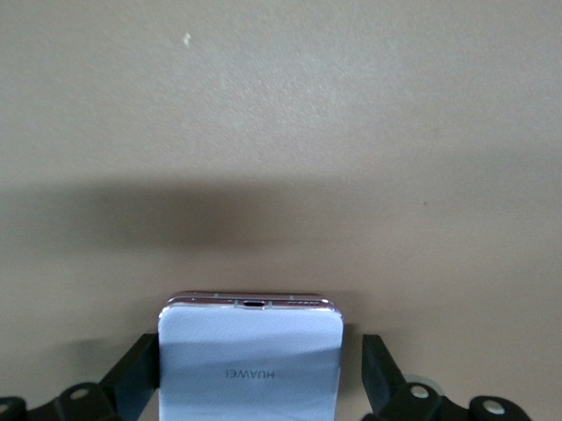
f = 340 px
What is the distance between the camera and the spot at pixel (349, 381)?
0.162 meters from the camera.
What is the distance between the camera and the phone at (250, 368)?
0.136 meters from the camera.
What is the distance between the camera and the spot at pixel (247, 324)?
0.133 meters from the camera.
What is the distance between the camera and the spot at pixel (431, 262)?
0.157 meters from the camera.
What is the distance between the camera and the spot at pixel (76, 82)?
0.125 meters from the camera.
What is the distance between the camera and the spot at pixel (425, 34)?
0.138 meters from the camera.
